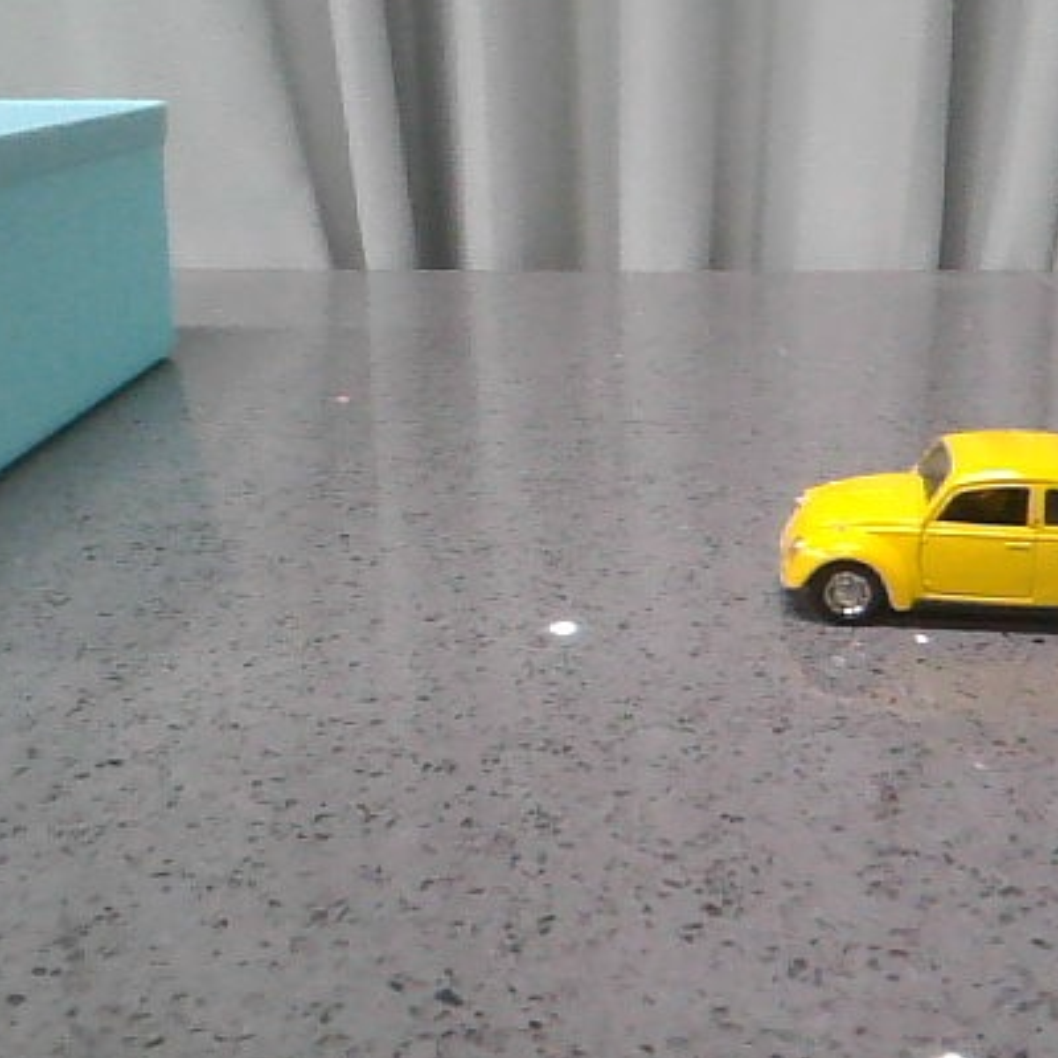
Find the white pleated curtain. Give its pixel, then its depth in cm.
(321, 122), 79.1 cm
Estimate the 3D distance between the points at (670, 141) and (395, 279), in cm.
17.9
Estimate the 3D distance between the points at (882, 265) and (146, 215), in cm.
40.4
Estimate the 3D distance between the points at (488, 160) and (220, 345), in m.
0.19
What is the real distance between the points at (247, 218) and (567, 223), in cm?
19.6
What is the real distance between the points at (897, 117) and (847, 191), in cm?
4.8
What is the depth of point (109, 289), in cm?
48.4
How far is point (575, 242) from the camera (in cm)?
83.6
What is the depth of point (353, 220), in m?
0.81
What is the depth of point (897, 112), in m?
0.72
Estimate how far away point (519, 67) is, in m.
0.74
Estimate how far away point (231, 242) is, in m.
0.74
